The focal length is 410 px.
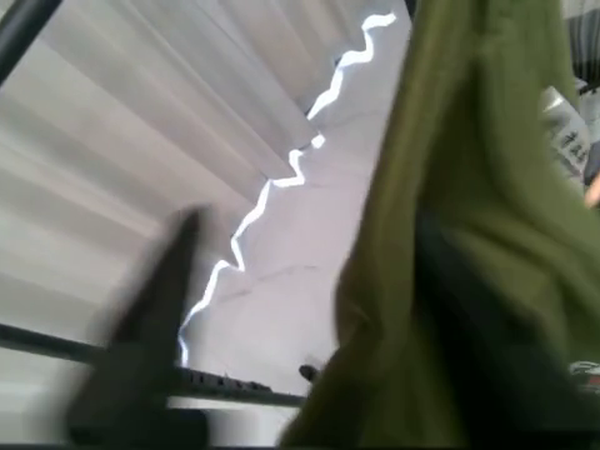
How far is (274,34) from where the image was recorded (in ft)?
4.474

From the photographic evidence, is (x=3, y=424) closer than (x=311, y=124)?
Yes

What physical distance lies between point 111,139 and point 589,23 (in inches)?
47.28

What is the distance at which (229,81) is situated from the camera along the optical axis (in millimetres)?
1276

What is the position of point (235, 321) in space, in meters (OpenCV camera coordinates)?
(-0.232, 0.347, 1.441)

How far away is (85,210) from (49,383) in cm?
53.5

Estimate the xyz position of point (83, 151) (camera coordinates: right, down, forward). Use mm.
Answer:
(-573, -194, 1028)

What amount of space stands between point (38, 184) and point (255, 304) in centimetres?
78.5

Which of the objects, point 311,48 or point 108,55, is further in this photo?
point 311,48

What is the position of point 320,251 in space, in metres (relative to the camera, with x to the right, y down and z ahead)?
(0.068, 0.093, 1.408)

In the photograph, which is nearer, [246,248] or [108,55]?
[108,55]

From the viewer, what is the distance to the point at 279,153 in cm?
153.5

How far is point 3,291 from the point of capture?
0.978 m

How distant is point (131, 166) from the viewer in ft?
3.774

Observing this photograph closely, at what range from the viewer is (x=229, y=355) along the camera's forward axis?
1.393 metres

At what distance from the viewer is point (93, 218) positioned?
3.646 feet

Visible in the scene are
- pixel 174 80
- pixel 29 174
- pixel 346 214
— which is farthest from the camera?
pixel 346 214

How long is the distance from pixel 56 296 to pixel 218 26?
3.031 feet

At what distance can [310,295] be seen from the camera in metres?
1.350

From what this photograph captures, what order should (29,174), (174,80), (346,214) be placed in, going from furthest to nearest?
1. (346,214)
2. (174,80)
3. (29,174)

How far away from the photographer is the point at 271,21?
4.389 ft

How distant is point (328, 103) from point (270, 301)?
83.3cm

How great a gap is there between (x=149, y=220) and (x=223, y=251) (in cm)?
33.7
